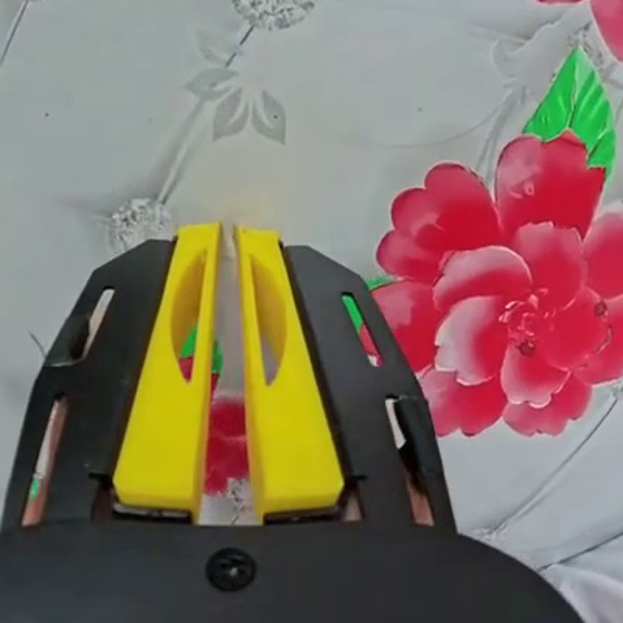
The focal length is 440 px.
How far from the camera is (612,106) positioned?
0.138 meters

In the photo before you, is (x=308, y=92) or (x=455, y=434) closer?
(x=308, y=92)

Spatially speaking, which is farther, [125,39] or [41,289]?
[41,289]

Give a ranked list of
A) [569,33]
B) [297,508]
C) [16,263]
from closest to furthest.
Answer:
[297,508]
[569,33]
[16,263]

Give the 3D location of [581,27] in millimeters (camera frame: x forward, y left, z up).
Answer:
(129, -110, 102)

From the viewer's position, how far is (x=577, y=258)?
0.521 ft

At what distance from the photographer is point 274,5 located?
0.447 ft

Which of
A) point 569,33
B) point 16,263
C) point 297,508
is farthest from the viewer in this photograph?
point 16,263

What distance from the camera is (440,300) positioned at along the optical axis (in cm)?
16.9

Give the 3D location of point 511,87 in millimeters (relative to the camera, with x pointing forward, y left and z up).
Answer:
(140, -77, 78)

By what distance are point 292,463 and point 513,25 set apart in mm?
163

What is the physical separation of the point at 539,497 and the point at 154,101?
24.9 cm

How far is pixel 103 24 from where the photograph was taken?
141mm

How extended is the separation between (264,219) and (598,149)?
135 millimetres

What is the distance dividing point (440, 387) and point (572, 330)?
6.0 cm

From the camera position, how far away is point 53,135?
158 millimetres

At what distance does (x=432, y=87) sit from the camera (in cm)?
14.3

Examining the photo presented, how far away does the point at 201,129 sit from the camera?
0.504 ft

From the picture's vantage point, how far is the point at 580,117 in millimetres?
141

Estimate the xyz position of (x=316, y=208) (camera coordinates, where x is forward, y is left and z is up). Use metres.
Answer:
(0.161, -0.002, 0.038)

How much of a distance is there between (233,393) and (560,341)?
0.456 feet

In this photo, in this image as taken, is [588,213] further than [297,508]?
Yes

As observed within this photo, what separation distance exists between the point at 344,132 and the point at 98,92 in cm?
10.4
